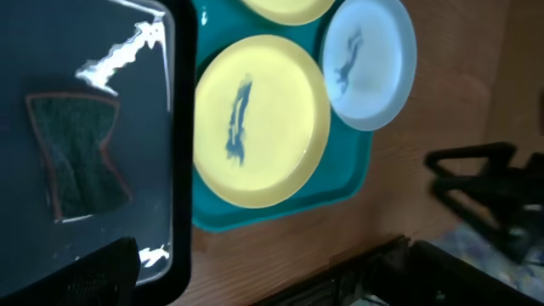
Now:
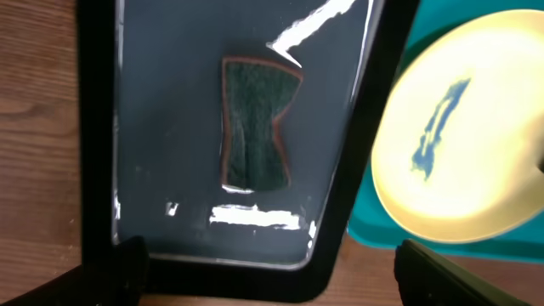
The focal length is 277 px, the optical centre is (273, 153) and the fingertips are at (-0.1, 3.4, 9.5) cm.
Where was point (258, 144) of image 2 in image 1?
[88, 169]
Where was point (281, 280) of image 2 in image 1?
[150, 291]
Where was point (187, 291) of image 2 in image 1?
out of view
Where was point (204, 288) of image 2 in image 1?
out of view
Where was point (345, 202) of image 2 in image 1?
[186, 201]
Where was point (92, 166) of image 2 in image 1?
out of view
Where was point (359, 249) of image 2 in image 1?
[214, 237]
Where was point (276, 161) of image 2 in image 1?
[111, 181]
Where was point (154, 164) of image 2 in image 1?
out of view
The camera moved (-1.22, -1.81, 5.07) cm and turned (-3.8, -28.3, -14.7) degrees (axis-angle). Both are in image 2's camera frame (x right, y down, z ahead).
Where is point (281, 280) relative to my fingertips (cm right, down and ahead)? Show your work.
Match in image 1: (150, 291)
Lens distortion: small
With the camera's turn undone = (150, 291) rotated by (3.8, 28.3, 14.7) degrees = (270, 241)
Parallax in y = 241 − 280 = -39 px
Pixels from centre = 241 − 153 = 88 px
Depth = (focal length × move down − pixels from centre × move ahead) / parallax = (277 × (-1.81) − 88 × 5.07) / (-39) = (-501.37 − 446.16) / (-39) = -947.53 / (-39) = 24.3 cm
Right of the camera = (x − centre x) × depth / focal length = (281 − 273) × 24.3 / 277 = 0.7 cm
Down from the camera = (y − centre y) × depth / focal length = (280 − 153) × 24.3 / 277 = 11.1 cm
Offset = (right, down, depth) − fingertips = (0.7, 11.1, 24.3) − (-0.1, 3.4, 9.5) = (0.8, 7.7, 14.8) cm
Would closing now pinch that exact spot? no
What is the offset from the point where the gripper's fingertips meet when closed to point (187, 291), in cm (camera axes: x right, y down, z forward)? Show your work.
Match in image 1: out of view, so can't triangulate
Depth ≈ 22.9 cm
Right of the camera = (x − centre x) × depth / focal length = (187 − 273) × 22.9 / 277 = -7.1 cm
Down from the camera = (y − centre y) × depth / focal length = (291 − 153) × 22.9 / 277 = 11.4 cm
Offset = (right, down, depth) − fingertips = (-7.1, 11.4, 22.9) − (-0.1, 3.4, 9.5) = (-7.0, 8.0, 13.4) cm
Would closing now pinch that exact spot? no
